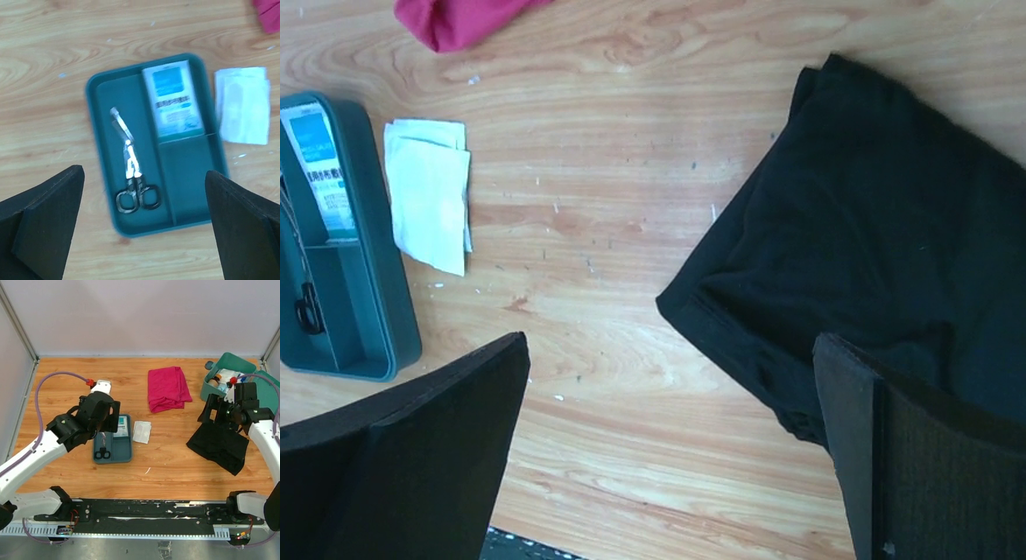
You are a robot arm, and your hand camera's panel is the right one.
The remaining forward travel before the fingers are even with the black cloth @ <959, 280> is 4.9 cm.
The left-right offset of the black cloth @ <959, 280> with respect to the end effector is 11.5 cm right.
